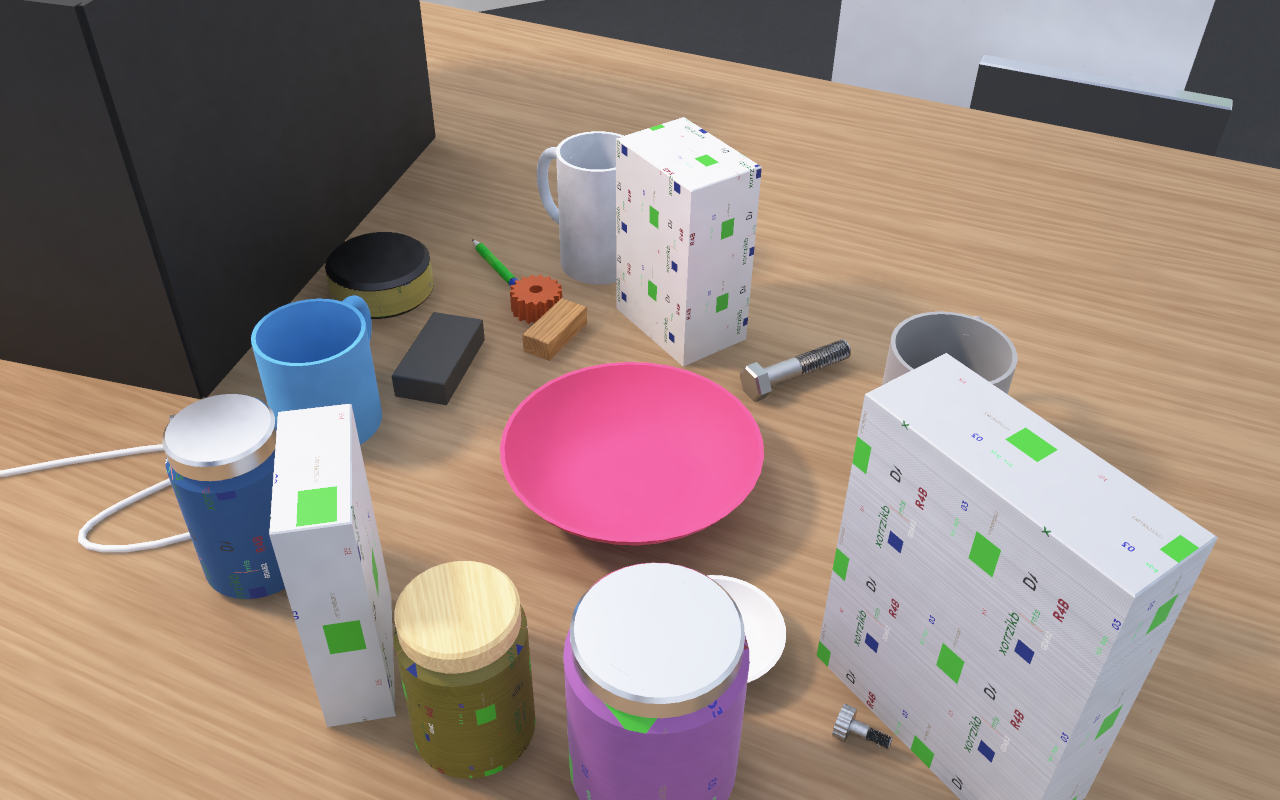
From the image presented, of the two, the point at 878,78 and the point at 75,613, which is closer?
the point at 75,613

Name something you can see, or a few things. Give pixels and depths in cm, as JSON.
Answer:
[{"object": "bowl", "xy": [631, 452], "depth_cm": 78.7}, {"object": "block", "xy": [554, 329], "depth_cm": 87.3}]

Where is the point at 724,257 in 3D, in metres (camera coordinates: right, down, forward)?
(0.062, -0.105, 0.824)

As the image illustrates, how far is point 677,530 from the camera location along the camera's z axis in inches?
28.29

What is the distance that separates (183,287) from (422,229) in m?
0.275

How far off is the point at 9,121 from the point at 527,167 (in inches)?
19.44

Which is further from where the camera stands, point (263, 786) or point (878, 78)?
point (878, 78)

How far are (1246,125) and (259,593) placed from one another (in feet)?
9.040

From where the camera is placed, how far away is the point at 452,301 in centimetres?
93.1

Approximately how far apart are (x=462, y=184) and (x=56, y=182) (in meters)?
0.412

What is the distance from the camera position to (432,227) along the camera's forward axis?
1.018m

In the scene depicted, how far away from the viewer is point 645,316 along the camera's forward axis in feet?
2.912

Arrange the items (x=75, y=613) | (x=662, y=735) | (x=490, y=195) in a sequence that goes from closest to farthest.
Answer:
(x=662, y=735) < (x=75, y=613) < (x=490, y=195)

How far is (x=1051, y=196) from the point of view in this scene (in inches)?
42.24

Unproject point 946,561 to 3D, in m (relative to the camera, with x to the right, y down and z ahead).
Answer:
(0.144, 0.076, 0.525)

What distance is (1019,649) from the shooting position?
1.657ft

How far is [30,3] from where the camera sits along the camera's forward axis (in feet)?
2.121

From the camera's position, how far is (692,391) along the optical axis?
80.2 centimetres
